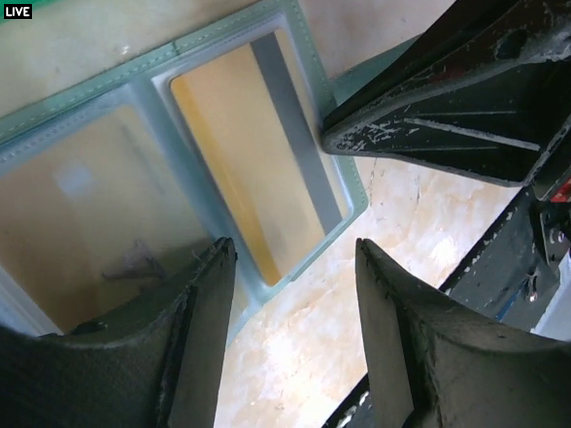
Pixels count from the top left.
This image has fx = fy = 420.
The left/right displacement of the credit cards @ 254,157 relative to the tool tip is 1.5 cm to the left.
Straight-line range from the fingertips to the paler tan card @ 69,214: 7.2 cm.
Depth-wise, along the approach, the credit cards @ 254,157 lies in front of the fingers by 3.2 cm.
